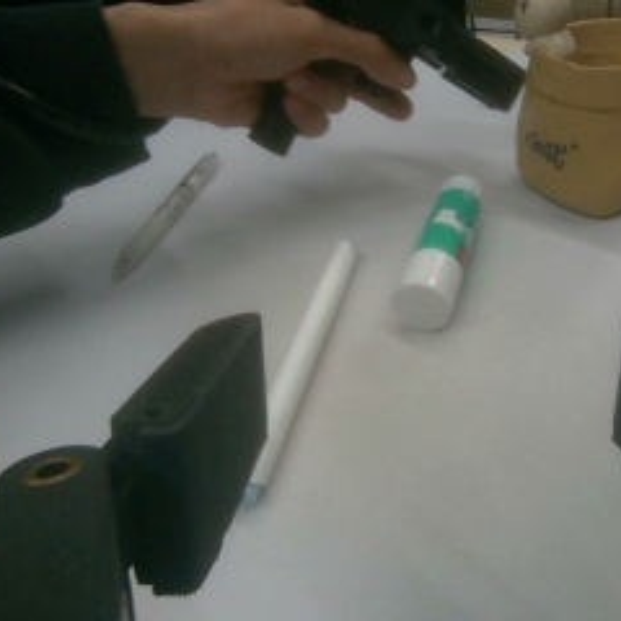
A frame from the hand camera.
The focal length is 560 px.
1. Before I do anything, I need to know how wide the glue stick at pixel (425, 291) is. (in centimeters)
2 centimeters
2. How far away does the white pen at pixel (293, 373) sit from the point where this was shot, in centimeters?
22 centimeters
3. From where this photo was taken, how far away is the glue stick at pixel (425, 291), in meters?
0.23 meters
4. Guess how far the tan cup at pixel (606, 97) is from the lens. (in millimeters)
250 millimeters
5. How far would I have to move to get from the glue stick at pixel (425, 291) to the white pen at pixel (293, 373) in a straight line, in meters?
0.06 meters
